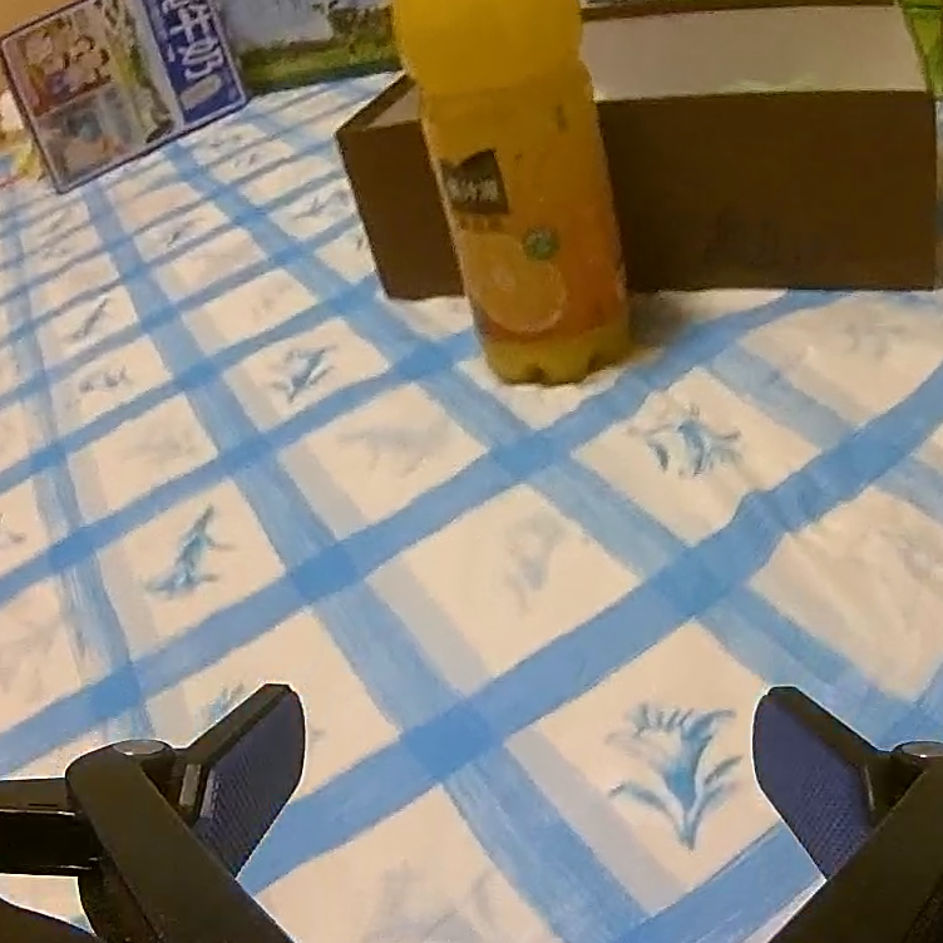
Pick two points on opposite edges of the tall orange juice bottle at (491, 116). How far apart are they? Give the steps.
Physical size ≈ 8.0 cm
Edge pixels: (424, 129), (592, 98)
Size in the image = √((592 - 424)² + (129 - 98)²) = 171 px
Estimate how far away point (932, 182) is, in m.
0.440
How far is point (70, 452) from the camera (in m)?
0.538
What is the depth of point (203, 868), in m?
0.070
